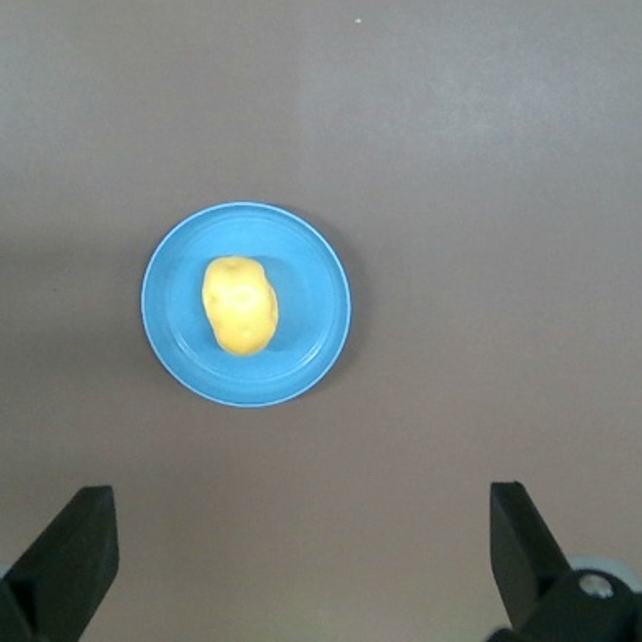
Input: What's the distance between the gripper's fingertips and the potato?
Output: About 16.0 in.
